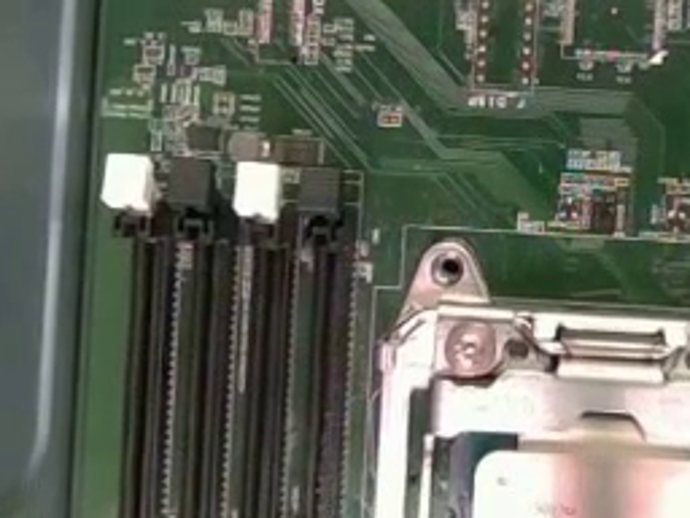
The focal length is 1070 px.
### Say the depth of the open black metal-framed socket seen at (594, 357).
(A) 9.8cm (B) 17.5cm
B

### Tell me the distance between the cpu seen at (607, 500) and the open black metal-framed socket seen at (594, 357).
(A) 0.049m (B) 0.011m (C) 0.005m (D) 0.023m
D

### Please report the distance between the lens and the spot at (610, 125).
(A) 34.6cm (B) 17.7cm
B

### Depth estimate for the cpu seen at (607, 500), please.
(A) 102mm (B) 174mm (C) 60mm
B

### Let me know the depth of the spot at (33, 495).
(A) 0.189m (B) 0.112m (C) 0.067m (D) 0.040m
A

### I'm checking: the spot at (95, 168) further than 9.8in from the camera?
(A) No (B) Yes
A

